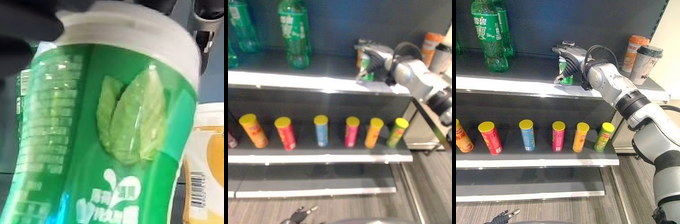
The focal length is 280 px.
camera range to pixel (x=168, y=175)	7 centimeters.
pixel (x=196, y=126) vs pixel (x=164, y=189) farther	Pixel (x=196, y=126).
pixel (x=223, y=205) depth	19 centimeters.
